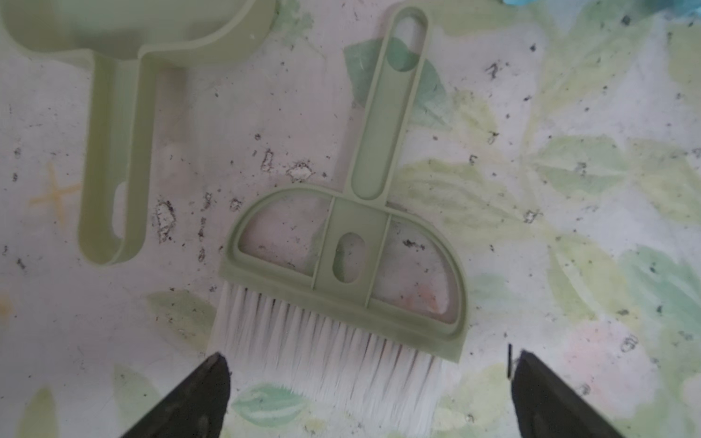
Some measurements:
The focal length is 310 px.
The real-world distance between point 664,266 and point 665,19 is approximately 8.9 cm.
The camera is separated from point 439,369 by 13.7 cm.
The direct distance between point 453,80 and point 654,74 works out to 7.6 cm.
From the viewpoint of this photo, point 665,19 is 10.8 cm away.
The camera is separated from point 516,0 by 11.1 cm.
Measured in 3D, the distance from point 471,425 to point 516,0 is 16.3 cm.
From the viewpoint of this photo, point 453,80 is 12.5 cm away.
